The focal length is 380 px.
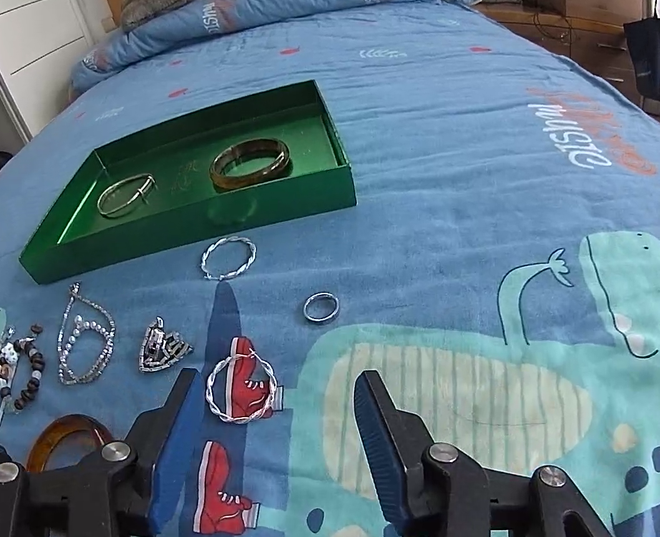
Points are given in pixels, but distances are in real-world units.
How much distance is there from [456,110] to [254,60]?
1.758 feet

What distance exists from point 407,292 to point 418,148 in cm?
16.7

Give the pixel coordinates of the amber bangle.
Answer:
(63, 426)

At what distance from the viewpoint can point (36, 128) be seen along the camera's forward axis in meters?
1.20

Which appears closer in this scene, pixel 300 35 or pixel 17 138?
pixel 300 35

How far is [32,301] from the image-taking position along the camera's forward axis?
0.901 ft

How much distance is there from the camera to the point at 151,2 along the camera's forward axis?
3.440 feet

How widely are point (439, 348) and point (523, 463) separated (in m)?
0.07

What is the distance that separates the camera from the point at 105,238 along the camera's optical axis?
26.4 centimetres

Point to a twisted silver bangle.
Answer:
[209, 387]

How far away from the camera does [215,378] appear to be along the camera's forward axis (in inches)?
7.78

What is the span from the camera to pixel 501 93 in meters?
0.40

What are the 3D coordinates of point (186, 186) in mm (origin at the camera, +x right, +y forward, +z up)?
(-136, 343, 80)

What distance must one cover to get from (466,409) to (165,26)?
146.3 cm

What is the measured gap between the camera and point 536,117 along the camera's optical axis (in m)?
0.35

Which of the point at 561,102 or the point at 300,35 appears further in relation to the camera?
the point at 300,35

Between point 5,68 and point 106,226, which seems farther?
point 5,68

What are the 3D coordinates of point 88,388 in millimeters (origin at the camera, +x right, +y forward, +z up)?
(-154, 204, -78)

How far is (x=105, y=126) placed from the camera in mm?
613
